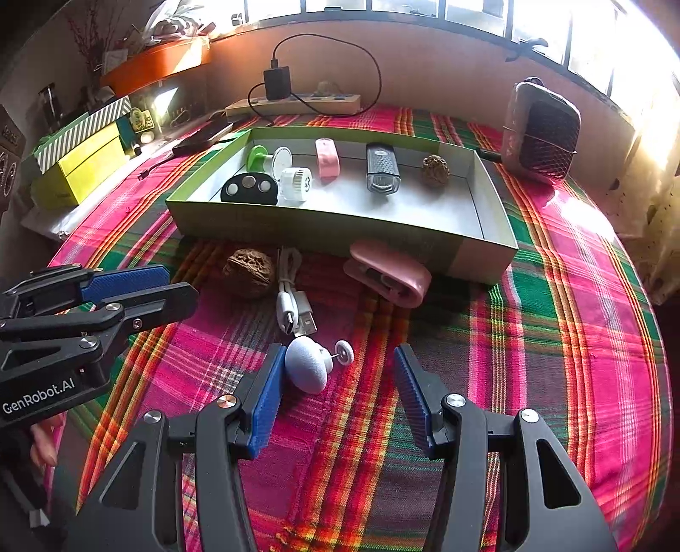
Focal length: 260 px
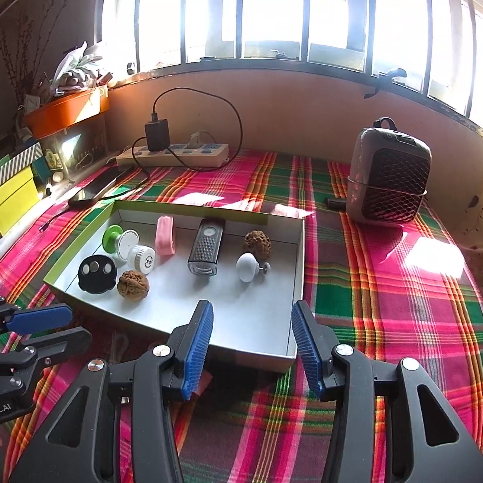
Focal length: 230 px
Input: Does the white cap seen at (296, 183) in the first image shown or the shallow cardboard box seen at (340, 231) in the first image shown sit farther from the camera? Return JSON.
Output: {"estimate": "white cap"}
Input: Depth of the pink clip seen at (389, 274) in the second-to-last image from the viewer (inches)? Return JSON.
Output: {"estimate_in": 5.2}
